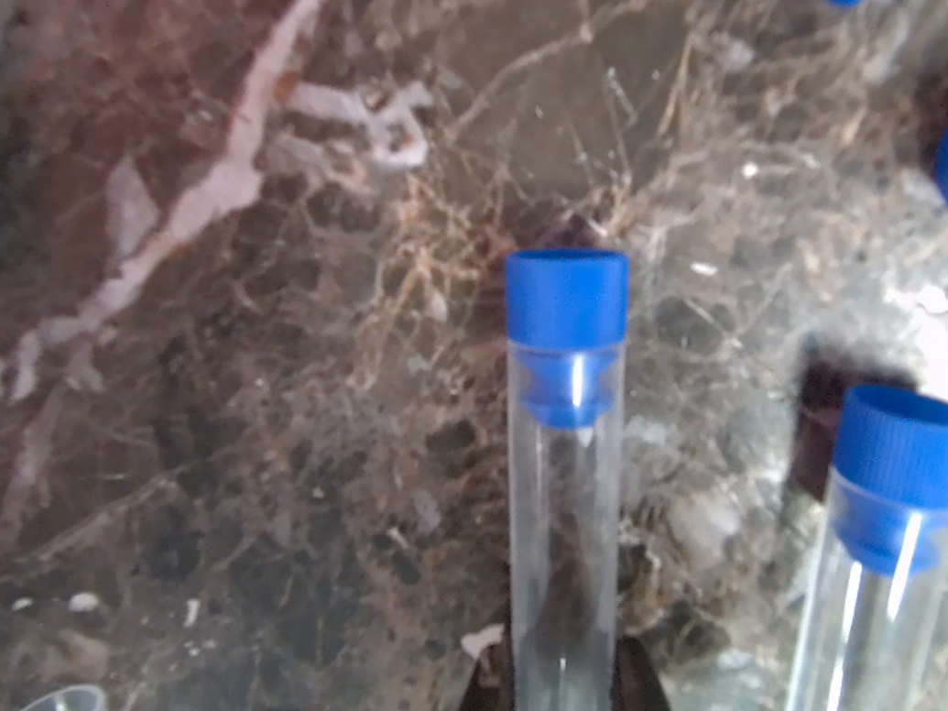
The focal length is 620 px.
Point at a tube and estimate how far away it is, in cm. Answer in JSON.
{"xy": [909, 438], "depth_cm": 7.3}
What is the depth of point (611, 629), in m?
0.094
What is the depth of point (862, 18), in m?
0.077
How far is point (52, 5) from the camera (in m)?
0.088
